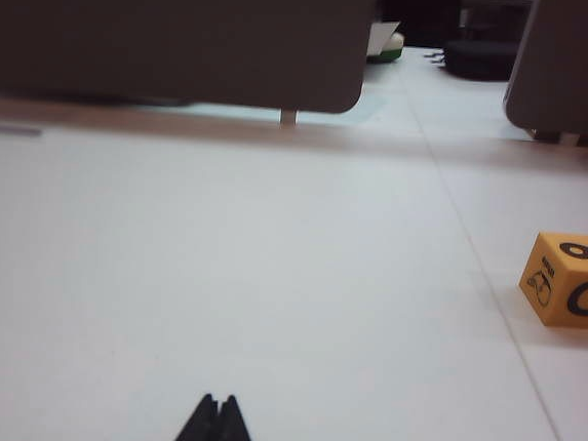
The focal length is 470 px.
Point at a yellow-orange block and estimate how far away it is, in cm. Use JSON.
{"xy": [559, 278], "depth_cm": 33.1}
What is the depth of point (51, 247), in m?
0.405
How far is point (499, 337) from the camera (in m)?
0.333
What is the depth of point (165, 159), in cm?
58.2
